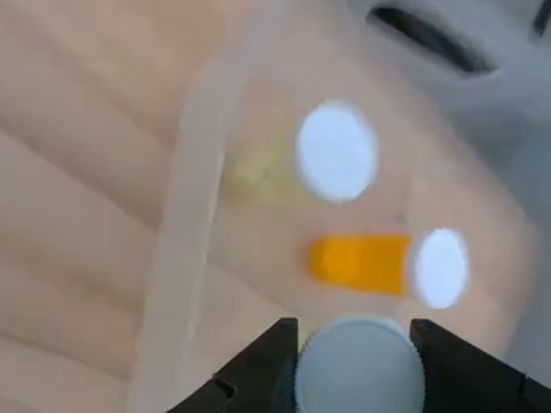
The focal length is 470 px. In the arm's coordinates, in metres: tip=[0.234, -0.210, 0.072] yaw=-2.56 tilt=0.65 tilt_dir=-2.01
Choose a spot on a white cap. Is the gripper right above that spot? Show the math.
White cap: at (359, 383)
Going straight down, the gripper lands at: (217, 296)
Offset right in the picture ≈ -0.010 m (measured in the arm's xy plane; from this camera angle, the point appears right of the landing spot)
Offset up in the picture ≈ -0.006 m
Picture right, in the arm's axes = (cos(yaw), sin(yaw)) = (cos(-2.56), sin(-2.56)) = (-0.836, -0.549)
Picture up, in the arm's axes = (-sin(yaw), cos(yaw)) = (0.549, -0.836)
Move = offset right × picture right + offset up × picture up = -0.010 × (-0.836, -0.549) + (-0.006) × (0.549, -0.836) = (0.005, 0.011) m
Target = tip + move = (0.234, -0.210) + (0.005, 0.011) = (0.239, -0.199) m
Length of the move = √(0.005² + 0.011²) = 0.012 m
Lined up (within 0.02 m)? 0.012 < 0.02, so yes
